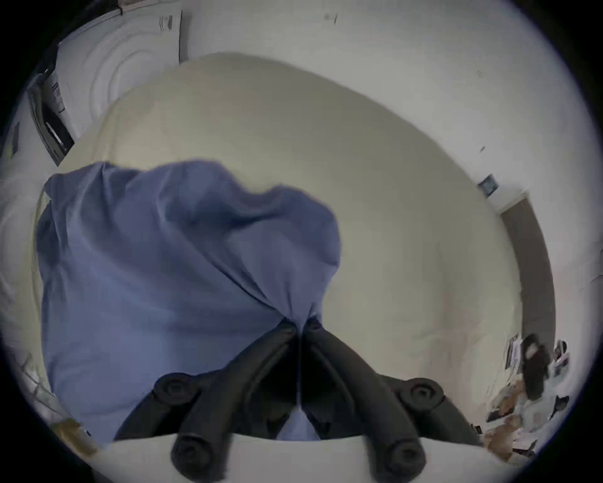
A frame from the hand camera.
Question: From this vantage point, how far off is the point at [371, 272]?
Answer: Approximately 21.9 cm.

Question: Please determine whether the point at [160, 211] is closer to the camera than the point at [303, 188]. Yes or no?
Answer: Yes.

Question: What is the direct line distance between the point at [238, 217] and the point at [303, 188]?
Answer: Approximately 9.9 cm.

